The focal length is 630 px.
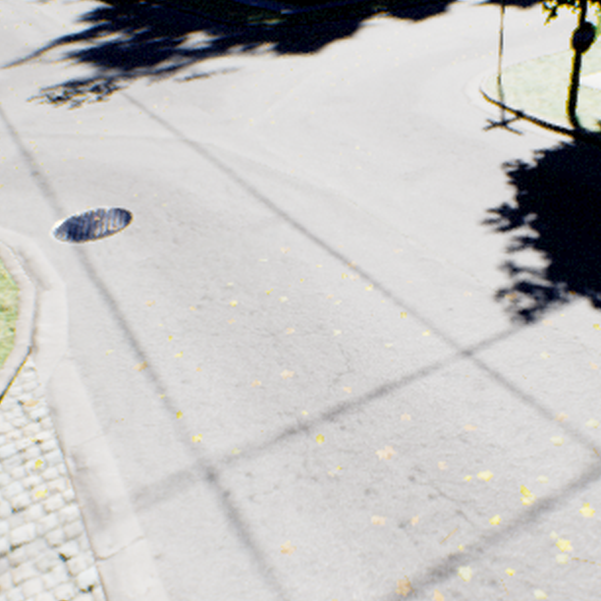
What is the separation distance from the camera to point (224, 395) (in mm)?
6084

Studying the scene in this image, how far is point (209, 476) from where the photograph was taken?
5.23 metres

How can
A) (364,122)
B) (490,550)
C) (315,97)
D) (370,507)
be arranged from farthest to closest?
(315,97)
(364,122)
(370,507)
(490,550)

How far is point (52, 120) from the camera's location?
14.9 meters

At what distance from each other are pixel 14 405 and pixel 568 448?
204 inches

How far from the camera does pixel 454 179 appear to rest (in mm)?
9694

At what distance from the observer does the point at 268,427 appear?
5629 mm

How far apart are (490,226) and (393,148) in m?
3.45

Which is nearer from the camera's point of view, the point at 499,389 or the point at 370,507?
the point at 370,507

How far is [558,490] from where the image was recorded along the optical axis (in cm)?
455

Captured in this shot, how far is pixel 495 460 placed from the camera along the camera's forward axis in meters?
4.89

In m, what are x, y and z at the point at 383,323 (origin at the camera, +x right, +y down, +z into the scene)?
(0.93, 0.25, 6.73)

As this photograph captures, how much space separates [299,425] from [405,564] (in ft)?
5.56

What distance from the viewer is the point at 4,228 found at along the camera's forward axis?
1012 cm

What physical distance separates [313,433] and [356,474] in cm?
63

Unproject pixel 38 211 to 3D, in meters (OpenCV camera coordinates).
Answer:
(-4.04, -1.37, 10.55)

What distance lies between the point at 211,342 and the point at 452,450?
295cm

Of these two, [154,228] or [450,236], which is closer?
[450,236]

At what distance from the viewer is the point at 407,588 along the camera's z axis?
409cm

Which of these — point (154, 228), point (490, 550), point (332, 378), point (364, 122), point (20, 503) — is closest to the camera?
point (490, 550)

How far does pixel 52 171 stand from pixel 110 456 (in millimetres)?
7893

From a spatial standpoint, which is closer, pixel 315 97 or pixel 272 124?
pixel 272 124

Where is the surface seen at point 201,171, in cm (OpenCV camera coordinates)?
(-162, -218, 1119)
